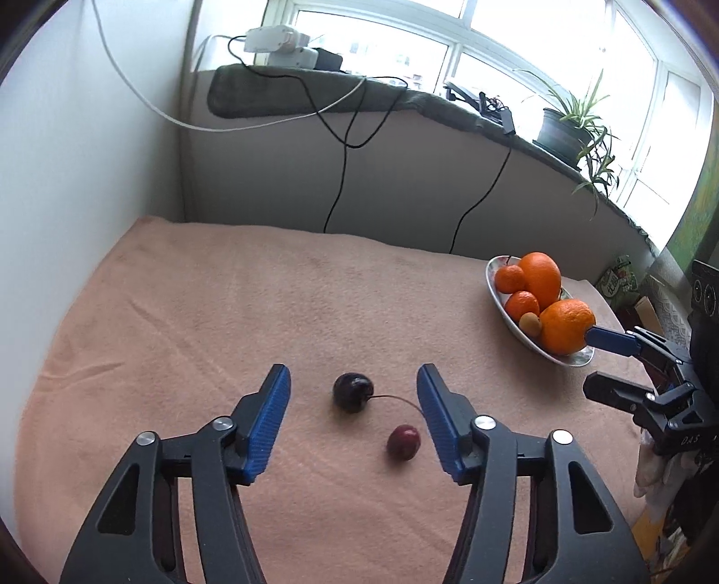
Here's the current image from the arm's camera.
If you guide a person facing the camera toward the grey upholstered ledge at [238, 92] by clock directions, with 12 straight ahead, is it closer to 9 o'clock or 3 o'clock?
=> 3 o'clock
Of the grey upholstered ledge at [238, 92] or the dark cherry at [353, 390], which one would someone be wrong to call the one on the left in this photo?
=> the dark cherry
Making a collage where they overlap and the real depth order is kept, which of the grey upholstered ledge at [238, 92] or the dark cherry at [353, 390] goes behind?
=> the grey upholstered ledge
